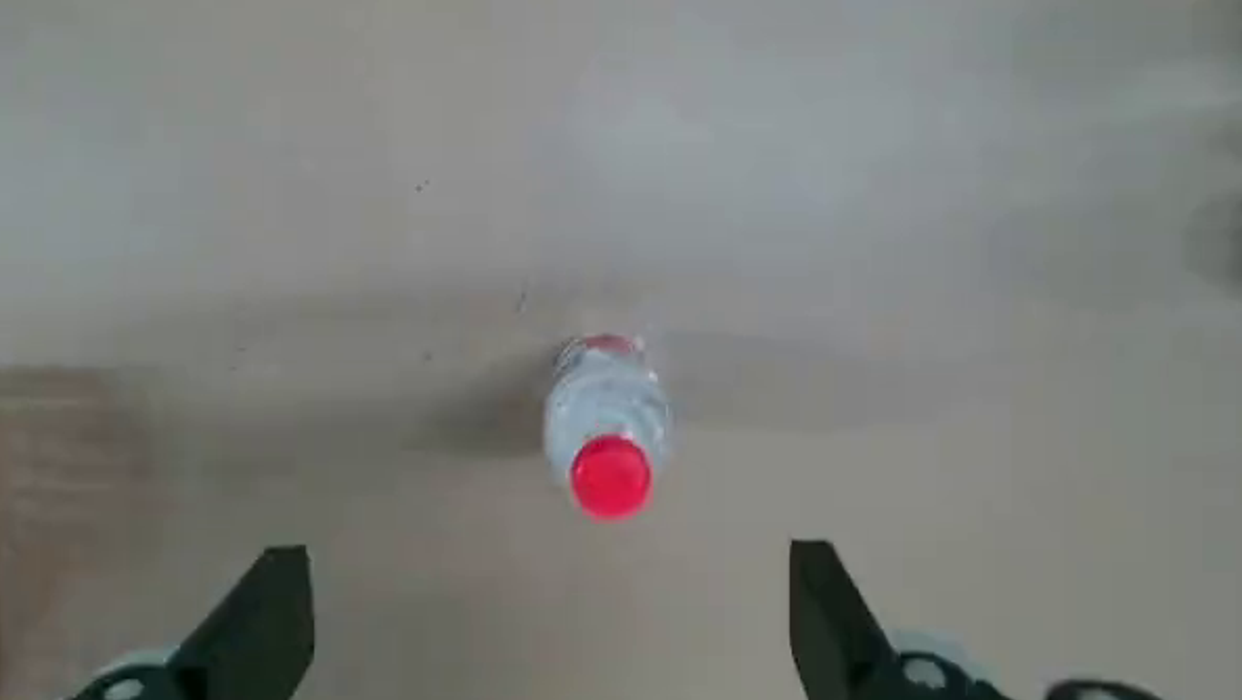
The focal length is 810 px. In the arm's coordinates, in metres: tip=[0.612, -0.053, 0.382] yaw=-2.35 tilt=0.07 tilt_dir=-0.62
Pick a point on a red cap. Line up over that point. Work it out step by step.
Red cap: at (610, 470)
Spot straight below the gripper: (597, 321)
Offset right in the picture ≈ 0.009 m
Offset up in the picture ≈ -0.033 m
Picture right, in the arm's axes = (cos(yaw), sin(yaw)) = (cos(-2.35), sin(-2.35)) = (-0.703, -0.711)
Picture up, in the arm's axes = (-sin(yaw), cos(yaw)) = (0.711, -0.703)
Move = offset right × picture right + offset up × picture up = 0.009 × (-0.703, -0.711) + (-0.033) × (0.711, -0.703) = (-0.030, 0.017) m
Target = tip + move = (0.612, -0.053) + (-0.030, 0.017) = (0.582, -0.036) m
Length of the move = √((-0.030)² + 0.017²) = 0.034 m
Lined up before moving (within 0.02 m)? 0.034 ≥ 0.02, so no
